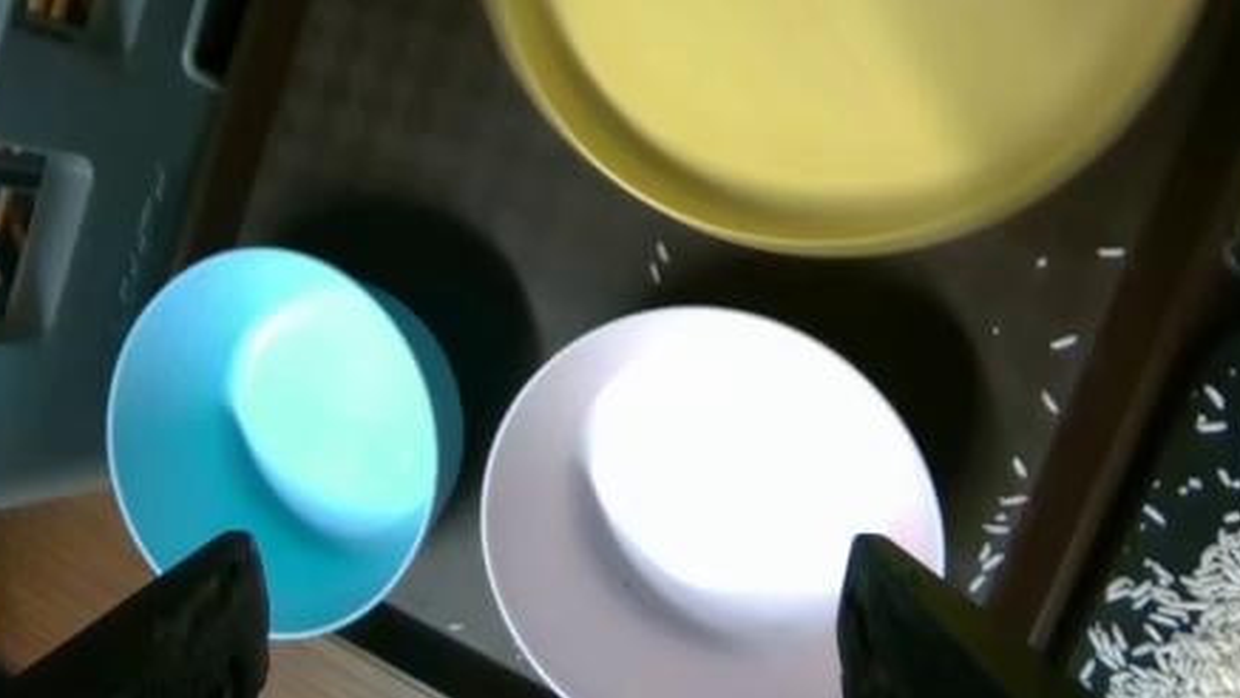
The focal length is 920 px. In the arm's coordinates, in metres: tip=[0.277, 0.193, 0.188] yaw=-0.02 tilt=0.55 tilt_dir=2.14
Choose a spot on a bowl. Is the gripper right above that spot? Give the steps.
Bowl: at (705, 452)
Where the gripper would land: (746, 411)
Gap right in the image ≈ -0.013 m
Gap up in the image ≈ -0.012 m
Image right, in the arm's axes = (cos(yaw), sin(yaw)) = (cos(-0.02), sin(-0.02)) = (1.000, -0.020)
Image up, in the arm's axes = (-sin(yaw), cos(yaw)) = (0.020, 1.000)
Move = gap right × image right + gap up × image up = -0.013 × (1.000, -0.020) + (-0.012) × (0.020, 1.000) = (-0.013, -0.012) m
Target = tip + move = (0.277, 0.193) + (-0.013, -0.012) = (0.264, 0.181) m
Distance to move = √((-0.013)² + (-0.012)²) = 0.018 m
Lined up (within 0.02 m)? 0.018 < 0.02, so yes
